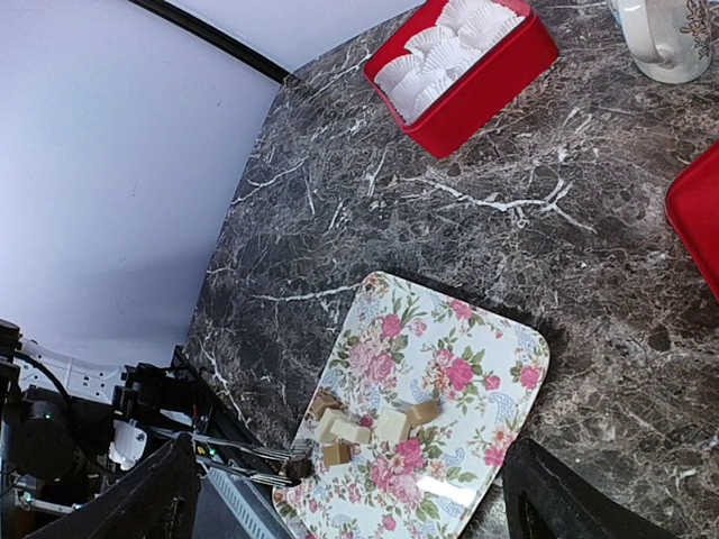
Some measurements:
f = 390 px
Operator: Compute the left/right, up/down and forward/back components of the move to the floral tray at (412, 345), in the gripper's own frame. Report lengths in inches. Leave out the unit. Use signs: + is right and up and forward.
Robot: 2.2, -4.7, 8.4
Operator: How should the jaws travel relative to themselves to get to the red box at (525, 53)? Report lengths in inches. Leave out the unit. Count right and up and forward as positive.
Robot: 6.4, 5.6, 11.5
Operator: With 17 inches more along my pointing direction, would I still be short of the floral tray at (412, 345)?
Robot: no
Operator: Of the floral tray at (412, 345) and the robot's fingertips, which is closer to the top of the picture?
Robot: the floral tray at (412, 345)
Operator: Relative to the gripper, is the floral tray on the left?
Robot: no
